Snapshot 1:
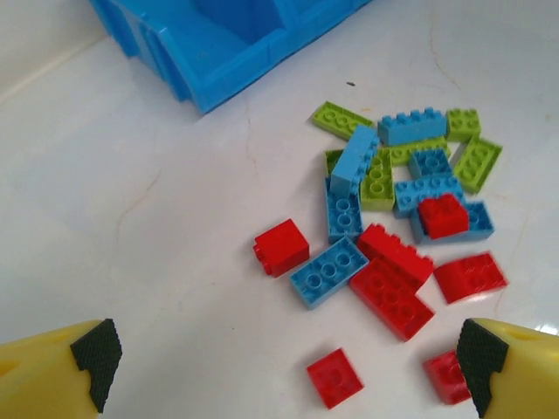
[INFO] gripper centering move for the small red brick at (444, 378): 5 inches right and 6 inches down.
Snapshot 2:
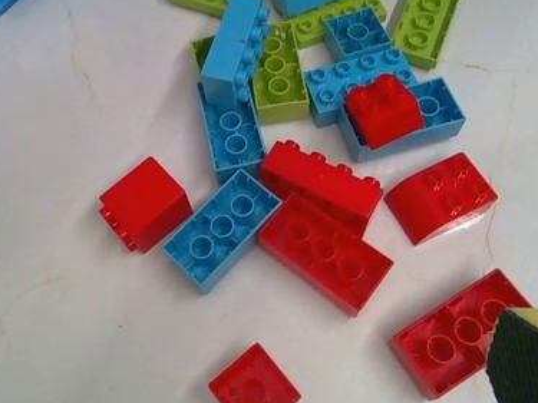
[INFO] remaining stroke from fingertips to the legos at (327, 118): 10 inches.
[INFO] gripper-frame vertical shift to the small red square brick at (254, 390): 6 inches down.
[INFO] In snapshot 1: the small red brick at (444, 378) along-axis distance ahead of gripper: 4 inches.
